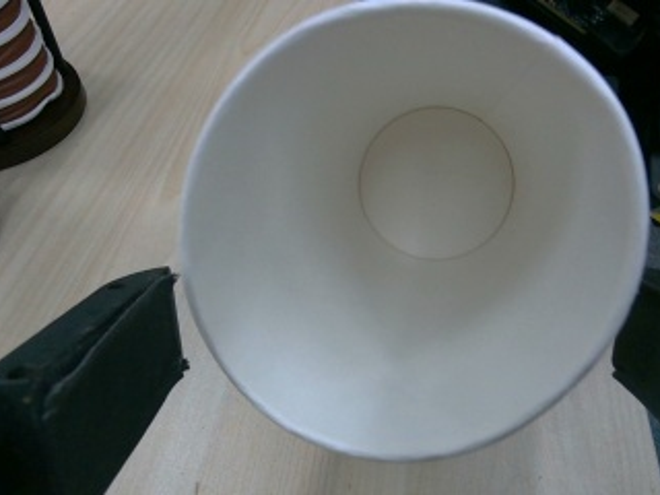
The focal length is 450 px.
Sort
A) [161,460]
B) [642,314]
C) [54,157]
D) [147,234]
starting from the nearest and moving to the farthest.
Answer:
[642,314], [161,460], [147,234], [54,157]

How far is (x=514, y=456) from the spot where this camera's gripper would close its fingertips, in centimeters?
12.4

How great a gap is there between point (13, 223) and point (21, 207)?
0.011 meters

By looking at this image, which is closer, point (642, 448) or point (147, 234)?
point (642, 448)

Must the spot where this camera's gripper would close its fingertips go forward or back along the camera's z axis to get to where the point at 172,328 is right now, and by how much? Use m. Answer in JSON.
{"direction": "back", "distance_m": 0.028}

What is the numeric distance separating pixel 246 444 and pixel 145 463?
3.9 centimetres

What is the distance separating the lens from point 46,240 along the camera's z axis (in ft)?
0.772

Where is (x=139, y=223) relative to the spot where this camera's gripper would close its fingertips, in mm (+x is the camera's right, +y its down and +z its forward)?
(-118, -20, 131)

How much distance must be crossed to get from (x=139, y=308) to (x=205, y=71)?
0.935ft

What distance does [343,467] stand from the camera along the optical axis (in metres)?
0.180

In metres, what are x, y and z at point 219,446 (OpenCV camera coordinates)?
(-0.044, 0.080, 0.183)

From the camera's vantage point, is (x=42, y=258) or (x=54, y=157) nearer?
(x=42, y=258)

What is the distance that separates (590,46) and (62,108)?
278 millimetres

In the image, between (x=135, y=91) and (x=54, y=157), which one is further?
(x=135, y=91)

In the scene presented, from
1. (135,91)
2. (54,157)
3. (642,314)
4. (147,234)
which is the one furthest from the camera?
(135,91)

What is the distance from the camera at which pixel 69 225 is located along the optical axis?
241 mm

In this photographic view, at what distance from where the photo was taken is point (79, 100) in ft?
0.937

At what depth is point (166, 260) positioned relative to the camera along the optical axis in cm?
23.1

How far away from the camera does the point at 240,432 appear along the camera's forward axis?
18.6 centimetres

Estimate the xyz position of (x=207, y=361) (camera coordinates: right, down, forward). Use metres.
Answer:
(-0.054, 0.051, 0.203)

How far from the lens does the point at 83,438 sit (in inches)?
2.51

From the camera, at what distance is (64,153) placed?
0.885 ft

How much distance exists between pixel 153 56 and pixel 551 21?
276 mm

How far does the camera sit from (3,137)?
25.3 cm

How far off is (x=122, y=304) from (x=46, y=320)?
6.61 inches

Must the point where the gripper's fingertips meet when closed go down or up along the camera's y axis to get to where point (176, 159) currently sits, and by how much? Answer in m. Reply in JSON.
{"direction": "up", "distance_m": 0.060}

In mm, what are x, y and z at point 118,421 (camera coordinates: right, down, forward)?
(-32, 27, 71)
